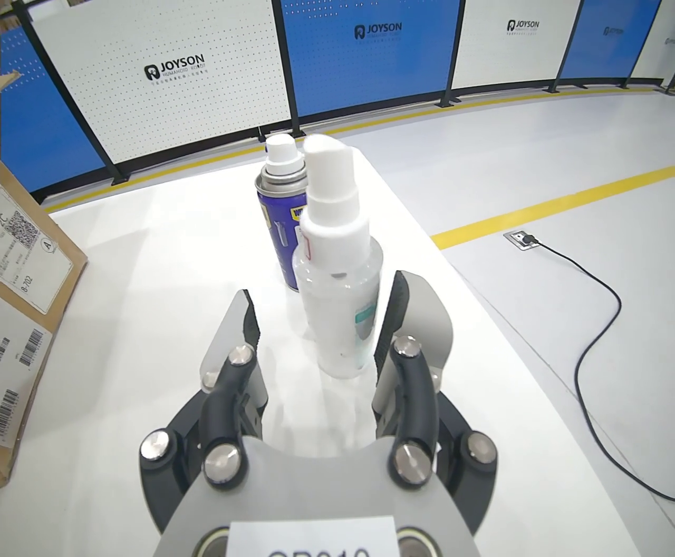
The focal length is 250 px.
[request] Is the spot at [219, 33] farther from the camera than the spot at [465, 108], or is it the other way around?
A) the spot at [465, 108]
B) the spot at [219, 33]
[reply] A
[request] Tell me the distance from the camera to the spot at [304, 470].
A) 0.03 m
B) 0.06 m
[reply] B
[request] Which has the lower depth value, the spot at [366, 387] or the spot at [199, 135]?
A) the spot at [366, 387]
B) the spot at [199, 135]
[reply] A
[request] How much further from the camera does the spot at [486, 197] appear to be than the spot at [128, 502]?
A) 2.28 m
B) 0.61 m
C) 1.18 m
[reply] C
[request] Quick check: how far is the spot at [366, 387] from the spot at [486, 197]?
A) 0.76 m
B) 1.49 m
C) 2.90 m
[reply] B
